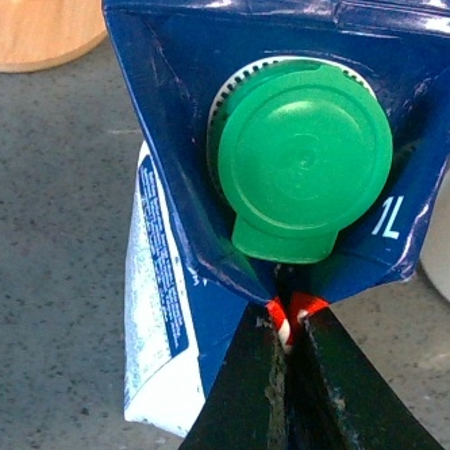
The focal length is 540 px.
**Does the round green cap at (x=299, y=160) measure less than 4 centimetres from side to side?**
Yes.

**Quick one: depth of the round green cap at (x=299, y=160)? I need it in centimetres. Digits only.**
8.8

